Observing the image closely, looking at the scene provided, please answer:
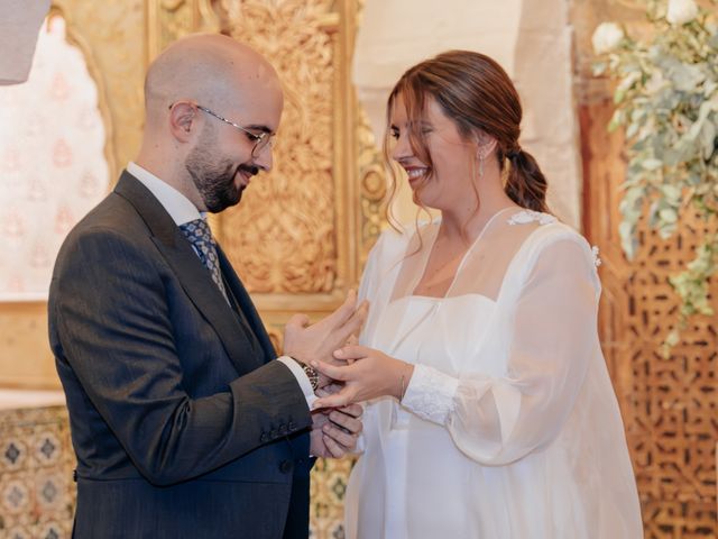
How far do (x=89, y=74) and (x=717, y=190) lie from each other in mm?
3822

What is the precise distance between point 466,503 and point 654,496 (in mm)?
2134

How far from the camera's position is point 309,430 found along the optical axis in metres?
2.29

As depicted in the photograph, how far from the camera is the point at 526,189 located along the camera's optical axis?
2824mm

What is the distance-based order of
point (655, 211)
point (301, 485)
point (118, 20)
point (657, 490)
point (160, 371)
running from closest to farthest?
point (160, 371) → point (301, 485) → point (655, 211) → point (657, 490) → point (118, 20)

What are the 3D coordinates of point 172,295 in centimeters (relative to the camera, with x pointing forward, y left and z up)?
(211, 37, -5)

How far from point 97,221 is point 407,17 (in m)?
2.62

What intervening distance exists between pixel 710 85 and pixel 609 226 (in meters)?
1.61

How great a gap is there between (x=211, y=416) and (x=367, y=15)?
9.83ft

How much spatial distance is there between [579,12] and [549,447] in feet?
8.11

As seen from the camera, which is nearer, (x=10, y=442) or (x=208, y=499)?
(x=208, y=499)

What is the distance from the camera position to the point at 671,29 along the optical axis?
3082 millimetres

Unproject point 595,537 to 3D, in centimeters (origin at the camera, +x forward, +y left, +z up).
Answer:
(256, -57, -64)

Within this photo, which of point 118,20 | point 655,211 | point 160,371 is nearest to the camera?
point 160,371

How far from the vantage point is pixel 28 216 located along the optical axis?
6566mm

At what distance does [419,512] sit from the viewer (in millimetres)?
2582

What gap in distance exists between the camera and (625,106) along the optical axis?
340 cm

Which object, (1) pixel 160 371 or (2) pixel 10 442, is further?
(2) pixel 10 442

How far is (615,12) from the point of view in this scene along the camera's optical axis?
4426 millimetres

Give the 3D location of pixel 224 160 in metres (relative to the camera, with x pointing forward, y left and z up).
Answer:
(2.28, 0.29, 0.23)

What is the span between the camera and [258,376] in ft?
6.90

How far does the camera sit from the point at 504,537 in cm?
248
